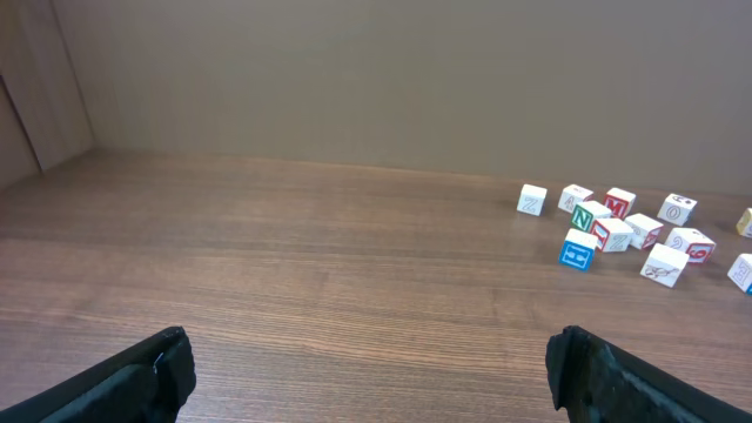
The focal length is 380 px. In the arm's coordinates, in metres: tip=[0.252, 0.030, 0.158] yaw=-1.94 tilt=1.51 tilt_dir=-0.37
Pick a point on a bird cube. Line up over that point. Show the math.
Bird cube: at (662, 269)
Going straight down, the gripper lands: below the image
Error right in the image: about 0.307 m
Error up in the image: about 0.249 m
Image right, in the arm's axes = (cos(yaw), sin(yaw)) = (cos(-1.94), sin(-1.94)) = (-0.361, -0.933)
Image up, in the arm's axes = (-sin(yaw), cos(yaw)) = (0.933, -0.361)
Move = error right * image right + error up * image up = 0.307 * (-0.361, -0.933) + 0.249 * (0.933, -0.361) = (0.121, -0.376) m
Target = tip + move = (0.252, 0.030) + (0.121, -0.376) = (0.373, -0.346) m
Distance to move = sqrt(0.121^2 + (-0.376)^2) = 0.395 m
Lined up before the move (within 0.02 m)? 0.395 >= 0.02, so no
